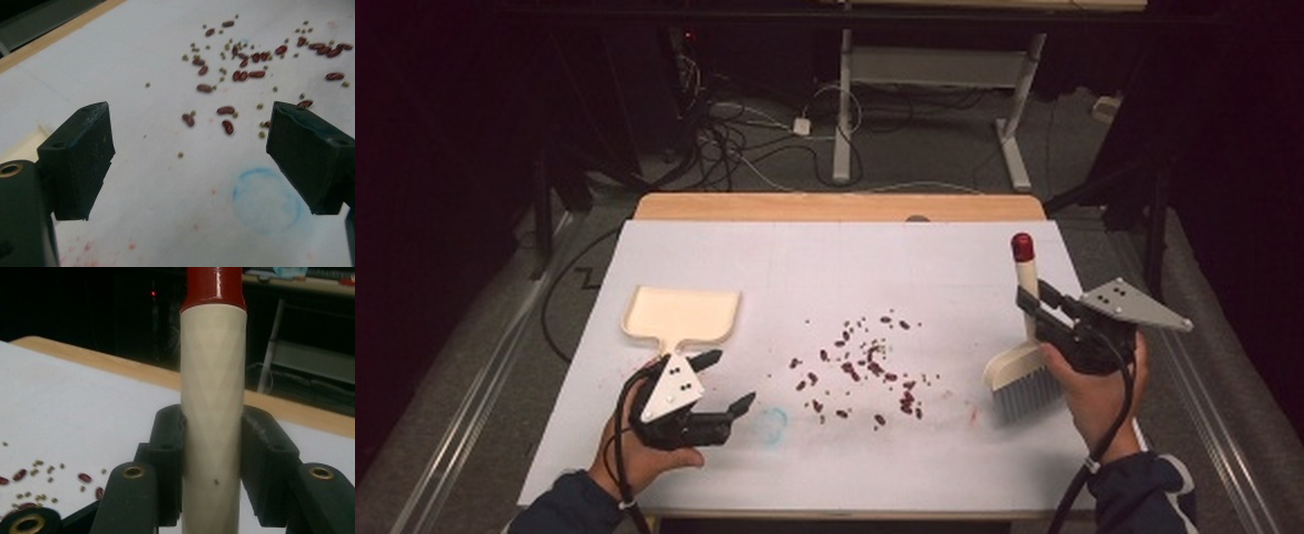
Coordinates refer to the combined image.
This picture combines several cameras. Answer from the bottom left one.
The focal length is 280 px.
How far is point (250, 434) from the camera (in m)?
0.087
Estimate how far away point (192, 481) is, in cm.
9.4
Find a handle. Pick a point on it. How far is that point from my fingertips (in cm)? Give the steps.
Where the fingertips would meet: pixel (210, 437), depth ≈ 11.2 cm
Handle: pixel (212, 426), depth ≈ 9.1 cm
Ahead = object depth - fingertip depth = 9.1 - 11.2 = -2.1 cm
Right of the fingertips ≈ -0.1 cm
Down from the fingertips ≈ -0.5 cm
Total distance = √(ahead² + right² + down²) = √((-2.1)² + (-0.1)² + (-0.5)²) = 2.2 cm
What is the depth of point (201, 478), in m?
0.093
